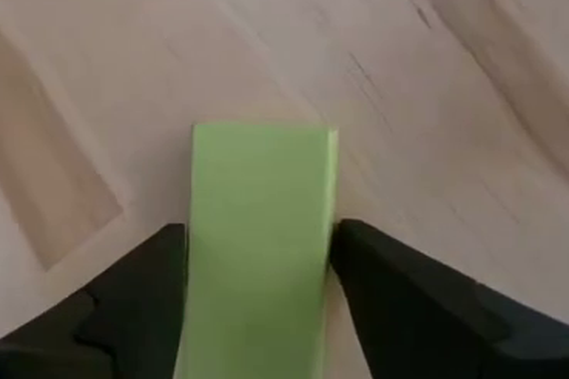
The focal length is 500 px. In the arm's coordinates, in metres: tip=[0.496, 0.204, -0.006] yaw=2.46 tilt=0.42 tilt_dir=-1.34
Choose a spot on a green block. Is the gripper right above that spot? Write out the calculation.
Green block: pixel (262, 164)
Where the gripper would land: (273, 242)
Error right in the image: about 0.002 m
Error up in the image: about 0.018 m
Image right, in the arm's axes = (cos(yaw), sin(yaw)) = (cos(2.46), sin(2.46)) = (-0.777, 0.630)
Image up, in the arm's axes = (-sin(yaw), cos(yaw)) = (-0.630, -0.777)
Move = error right * image right + error up * image up = 0.002 * (-0.777, 0.630) + 0.018 * (-0.630, -0.777) = (-0.013, -0.013) m
New position = tip + move = (0.496, 0.204) + (-0.013, -0.013) = (0.483, 0.191) m
Length of the move = sqrt((-0.013)^2 + (-0.013)^2) = 0.018 m
Lined up (within 0.02 m)? 0.018 < 0.02, so yes
